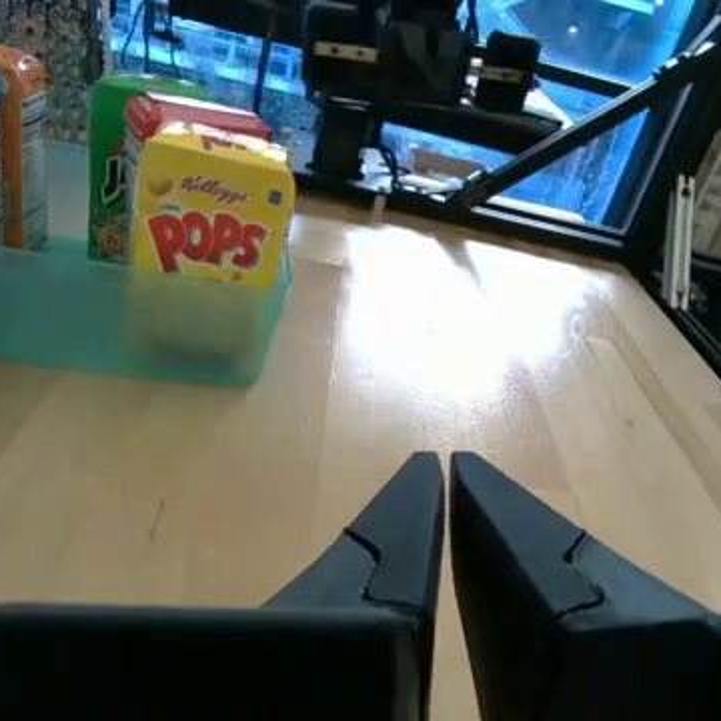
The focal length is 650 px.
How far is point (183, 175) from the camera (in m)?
0.316
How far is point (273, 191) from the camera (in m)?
0.326
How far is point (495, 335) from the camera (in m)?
0.507
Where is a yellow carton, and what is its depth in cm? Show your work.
Position in the image: (211, 177)
Endpoints: (135, 190), (289, 217)
Size in the image = √((289 − 135)² + (217 − 190)²) = 156 px
True size ≈ 7.6 cm
Distance from the camera = focal length × true size ÷ size in the image = 650 × 7.6 ÷ 156 = 31.7 cm
